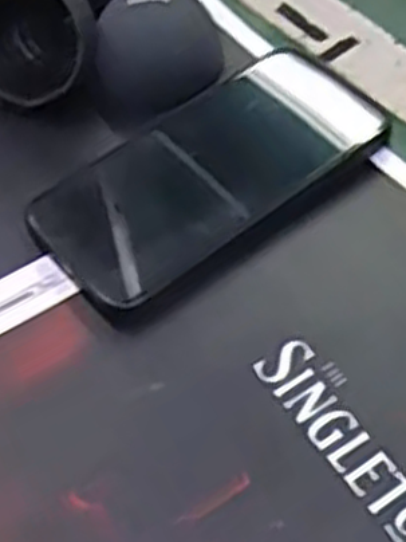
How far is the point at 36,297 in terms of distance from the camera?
390 millimetres

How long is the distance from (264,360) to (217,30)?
0.167 m

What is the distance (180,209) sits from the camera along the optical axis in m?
0.403

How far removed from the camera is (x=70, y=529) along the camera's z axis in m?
0.333

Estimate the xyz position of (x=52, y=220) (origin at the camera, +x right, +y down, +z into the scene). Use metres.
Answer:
(-0.060, -0.020, 0.402)

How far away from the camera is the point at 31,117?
44.8 cm

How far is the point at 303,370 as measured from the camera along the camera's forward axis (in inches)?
14.12

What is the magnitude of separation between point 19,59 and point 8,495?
215 millimetres

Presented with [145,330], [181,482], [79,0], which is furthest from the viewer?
[79,0]

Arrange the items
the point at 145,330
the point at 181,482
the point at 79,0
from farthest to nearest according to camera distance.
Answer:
the point at 79,0 > the point at 145,330 > the point at 181,482

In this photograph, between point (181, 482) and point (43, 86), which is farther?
point (43, 86)

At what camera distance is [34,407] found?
0.360m

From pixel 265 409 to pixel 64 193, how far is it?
126 millimetres

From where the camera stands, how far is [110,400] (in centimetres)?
35.7

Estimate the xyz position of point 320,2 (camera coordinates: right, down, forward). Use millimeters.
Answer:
(58, -133, 486)

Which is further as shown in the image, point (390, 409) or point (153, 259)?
point (153, 259)

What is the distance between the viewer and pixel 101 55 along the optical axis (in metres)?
0.443

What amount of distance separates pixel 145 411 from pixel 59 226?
0.289ft

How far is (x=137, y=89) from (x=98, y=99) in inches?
0.71

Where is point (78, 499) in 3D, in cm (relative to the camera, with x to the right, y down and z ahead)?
(-4.1, 7.5, 33.8)

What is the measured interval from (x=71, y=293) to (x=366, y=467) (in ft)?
0.425

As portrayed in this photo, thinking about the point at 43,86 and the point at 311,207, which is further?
the point at 43,86

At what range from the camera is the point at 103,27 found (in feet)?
1.490
